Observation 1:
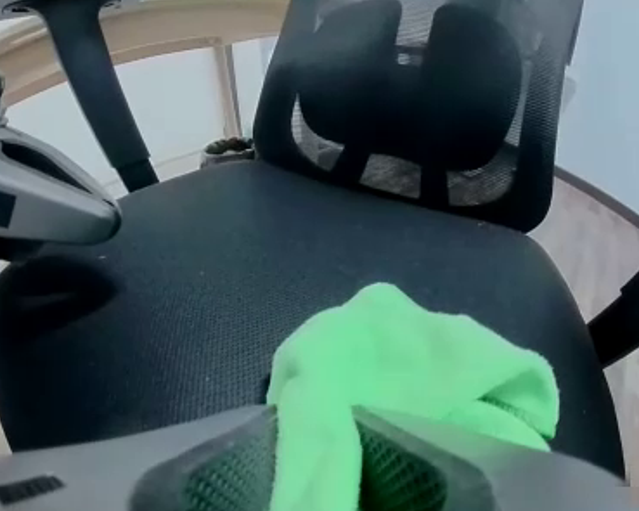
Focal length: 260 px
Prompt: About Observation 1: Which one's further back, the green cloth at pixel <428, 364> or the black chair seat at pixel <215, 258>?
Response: The black chair seat.

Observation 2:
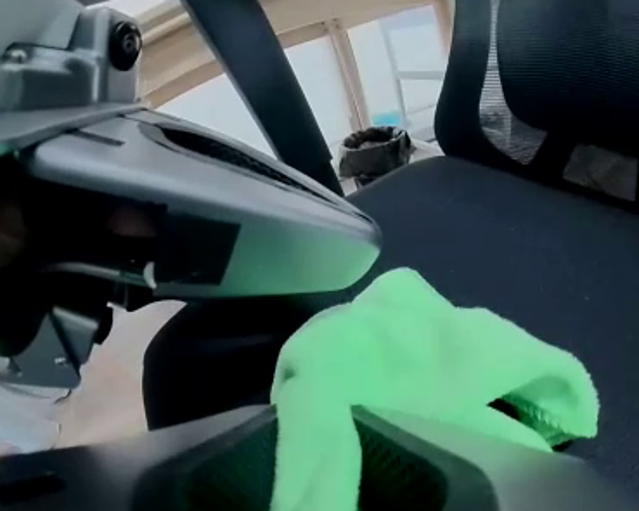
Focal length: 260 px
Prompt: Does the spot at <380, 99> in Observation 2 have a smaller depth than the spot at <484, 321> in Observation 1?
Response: Nope.

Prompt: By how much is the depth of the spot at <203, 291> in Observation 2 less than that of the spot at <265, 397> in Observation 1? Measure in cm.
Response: 4.9 centimeters.

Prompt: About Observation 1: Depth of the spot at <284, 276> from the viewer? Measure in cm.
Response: Approx. 18.5 centimeters.

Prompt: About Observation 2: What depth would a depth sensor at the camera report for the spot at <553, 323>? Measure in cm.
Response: Approx. 11.3 centimeters.

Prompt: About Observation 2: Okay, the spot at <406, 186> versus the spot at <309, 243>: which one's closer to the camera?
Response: The spot at <309, 243>.

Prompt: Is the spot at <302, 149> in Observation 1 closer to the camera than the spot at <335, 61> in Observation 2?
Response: Yep.

